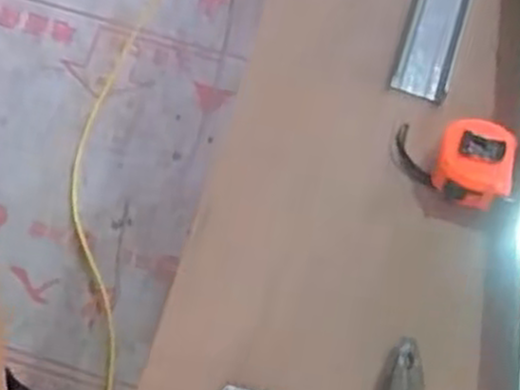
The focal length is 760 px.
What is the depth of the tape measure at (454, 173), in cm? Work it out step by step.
Endpoints: (395, 151), (518, 151)
Real span ~ 10.3 cm
Span in pixels = 518 - 395 = 123 px
Depth = focal length * real span / span in pixels = 760 * 10.3 / 123 = 63.6 cm
